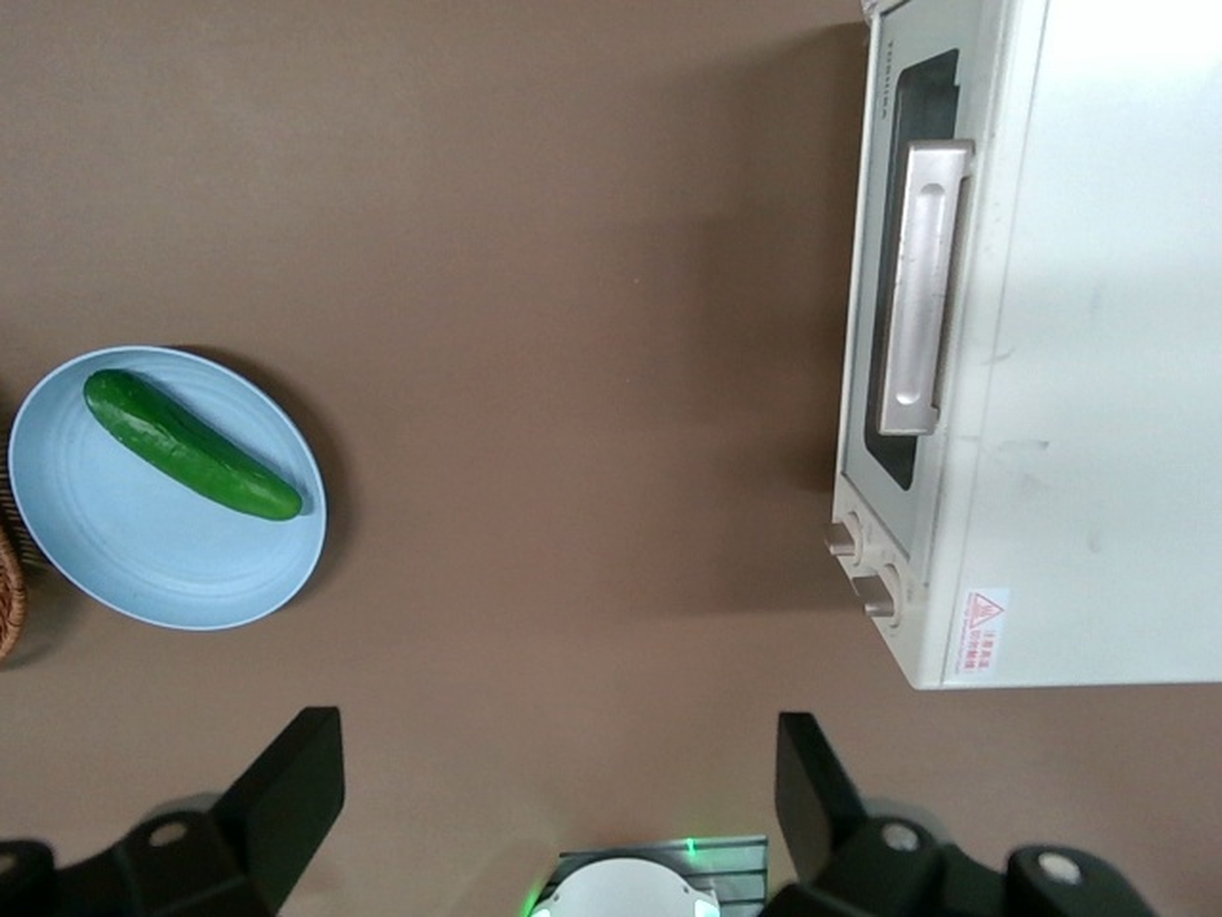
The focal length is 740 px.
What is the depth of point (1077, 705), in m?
0.658
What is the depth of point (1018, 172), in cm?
30.0
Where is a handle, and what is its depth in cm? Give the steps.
Location: (936, 170)
Edges: (901, 434), (941, 141)
Span in pixels = sqrt((941 - 901)^2 + (434 - 141)^2) = 296 px
Physical span: about 13.2 cm
Depth = focal length * physical span / span in pixels = 740 * 13.2 / 296 = 33.0 cm
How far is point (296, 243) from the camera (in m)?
0.501
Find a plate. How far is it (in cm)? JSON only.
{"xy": [159, 553], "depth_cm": 57.4}
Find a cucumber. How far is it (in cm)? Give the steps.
Location: (138, 411)
Edges: (88, 378), (284, 521)
Span in pixels = sqrt((284 - 88)^2 + (521 - 378)^2) = 243 px
Physical span: about 16.1 cm
Depth = focal length * physical span / span in pixels = 740 * 16.1 / 243 = 49.0 cm
